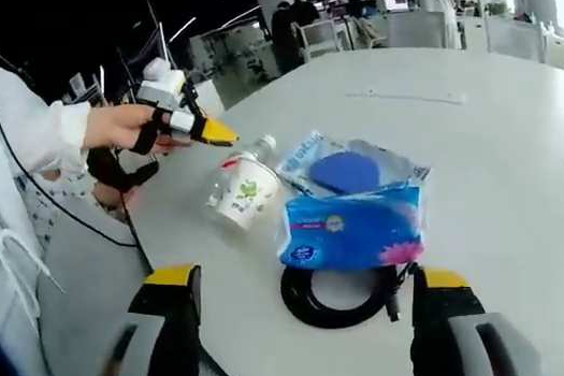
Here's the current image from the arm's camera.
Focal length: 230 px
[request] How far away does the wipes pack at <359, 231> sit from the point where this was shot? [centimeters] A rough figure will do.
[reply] From the lens, the wipes pack at <359, 231> is about 19 centimeters away.
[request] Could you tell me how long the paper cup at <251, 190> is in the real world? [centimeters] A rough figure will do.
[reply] The longest side of the paper cup at <251, 190> is approximately 8 centimeters.
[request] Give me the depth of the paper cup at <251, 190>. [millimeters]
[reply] The camera is separated from the paper cup at <251, 190> by 278 millimeters.
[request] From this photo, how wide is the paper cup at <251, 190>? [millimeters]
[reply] From the image, the width of the paper cup at <251, 190> is estimated at 58 millimeters.
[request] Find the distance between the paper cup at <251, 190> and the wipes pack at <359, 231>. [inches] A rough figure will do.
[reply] Taking depth into account, the paper cup at <251, 190> and the wipes pack at <359, 231> are 6 inches apart.
